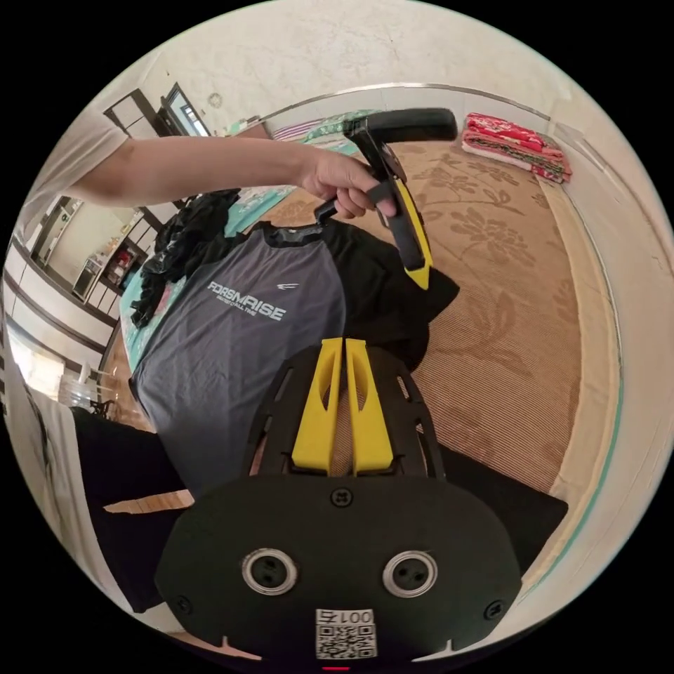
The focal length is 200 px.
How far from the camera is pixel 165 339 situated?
44.2cm

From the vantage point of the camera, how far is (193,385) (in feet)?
1.18

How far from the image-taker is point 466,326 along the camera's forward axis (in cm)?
27.0

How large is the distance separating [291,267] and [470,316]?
0.37m

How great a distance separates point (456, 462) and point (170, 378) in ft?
2.00

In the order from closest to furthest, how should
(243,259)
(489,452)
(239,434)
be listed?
(489,452)
(239,434)
(243,259)

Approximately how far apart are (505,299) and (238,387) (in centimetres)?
50.8

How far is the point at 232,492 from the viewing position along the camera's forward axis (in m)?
0.04

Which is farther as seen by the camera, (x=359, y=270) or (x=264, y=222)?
(x=264, y=222)

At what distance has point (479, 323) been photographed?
0.872 ft

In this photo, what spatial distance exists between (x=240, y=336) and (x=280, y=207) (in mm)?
513

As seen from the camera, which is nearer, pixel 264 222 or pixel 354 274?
pixel 354 274

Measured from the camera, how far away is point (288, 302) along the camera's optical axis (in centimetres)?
37.6

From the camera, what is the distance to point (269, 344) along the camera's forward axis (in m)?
0.35

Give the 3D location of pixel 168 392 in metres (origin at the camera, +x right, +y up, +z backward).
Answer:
(-0.427, -0.122, -0.371)

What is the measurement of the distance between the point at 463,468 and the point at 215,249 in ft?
2.62

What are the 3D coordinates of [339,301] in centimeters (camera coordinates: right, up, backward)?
(0.1, 7.5, -34.8)

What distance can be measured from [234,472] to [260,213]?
2.566 ft

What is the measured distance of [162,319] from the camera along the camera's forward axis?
1.545ft

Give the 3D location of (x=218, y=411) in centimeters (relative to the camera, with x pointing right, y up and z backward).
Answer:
(-23.0, -13.1, -32.1)

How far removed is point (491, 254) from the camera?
0.31 m

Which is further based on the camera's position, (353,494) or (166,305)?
(166,305)

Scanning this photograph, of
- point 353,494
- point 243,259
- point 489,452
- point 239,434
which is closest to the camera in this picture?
point 353,494
